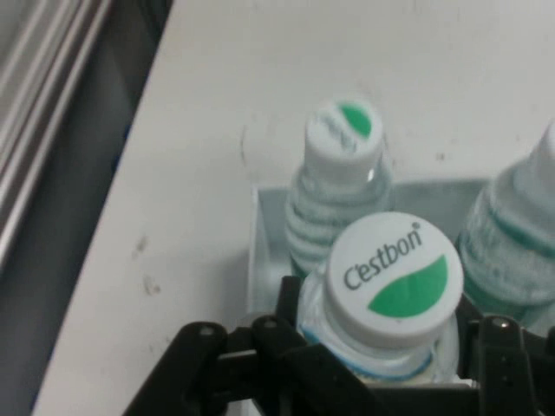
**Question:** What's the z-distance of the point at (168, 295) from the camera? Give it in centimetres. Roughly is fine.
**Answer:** 38 cm.

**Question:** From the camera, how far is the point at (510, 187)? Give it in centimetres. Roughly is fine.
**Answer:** 25 cm.

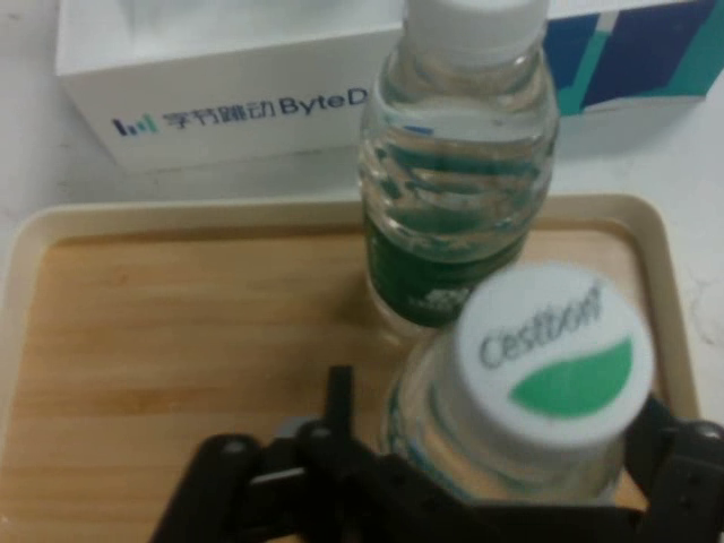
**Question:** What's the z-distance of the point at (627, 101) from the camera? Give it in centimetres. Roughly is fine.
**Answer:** 34 cm.

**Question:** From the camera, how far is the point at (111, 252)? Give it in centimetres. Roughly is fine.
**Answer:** 33 cm.

